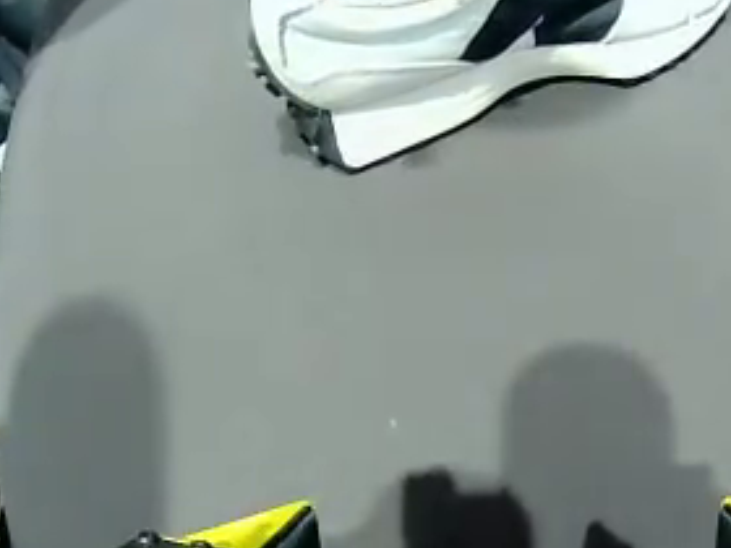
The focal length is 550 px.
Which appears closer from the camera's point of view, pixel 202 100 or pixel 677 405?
pixel 677 405

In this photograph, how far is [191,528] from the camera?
0.766 ft

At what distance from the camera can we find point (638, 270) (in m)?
0.226

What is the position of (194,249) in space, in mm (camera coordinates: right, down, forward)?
(-92, -14, 286)

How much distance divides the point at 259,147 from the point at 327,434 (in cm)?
15.9

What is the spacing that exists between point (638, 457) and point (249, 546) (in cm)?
17.4

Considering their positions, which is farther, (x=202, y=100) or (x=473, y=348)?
(x=202, y=100)

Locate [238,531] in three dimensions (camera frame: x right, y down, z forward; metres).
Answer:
(-0.026, 0.046, 0.094)

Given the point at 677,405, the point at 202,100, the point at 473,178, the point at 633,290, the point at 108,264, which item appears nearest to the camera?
the point at 677,405

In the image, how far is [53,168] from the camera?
13.60 inches

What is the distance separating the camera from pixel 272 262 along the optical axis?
0.271 meters

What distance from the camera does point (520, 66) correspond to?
0.257 metres

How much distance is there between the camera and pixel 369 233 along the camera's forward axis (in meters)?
0.264

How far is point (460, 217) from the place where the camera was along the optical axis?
0.256 metres

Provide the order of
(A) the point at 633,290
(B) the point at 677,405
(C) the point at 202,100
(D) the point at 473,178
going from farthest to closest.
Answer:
1. (C) the point at 202,100
2. (D) the point at 473,178
3. (A) the point at 633,290
4. (B) the point at 677,405

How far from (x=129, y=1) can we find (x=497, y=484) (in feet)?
1.495

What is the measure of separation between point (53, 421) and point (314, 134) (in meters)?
0.213

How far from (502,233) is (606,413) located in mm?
94

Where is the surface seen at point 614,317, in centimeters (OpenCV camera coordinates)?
(10.7, 1.8, 22.1)

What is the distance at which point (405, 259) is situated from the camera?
25.5cm

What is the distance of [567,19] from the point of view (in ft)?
0.749

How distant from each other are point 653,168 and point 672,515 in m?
0.166

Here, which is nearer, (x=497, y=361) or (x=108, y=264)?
(x=497, y=361)
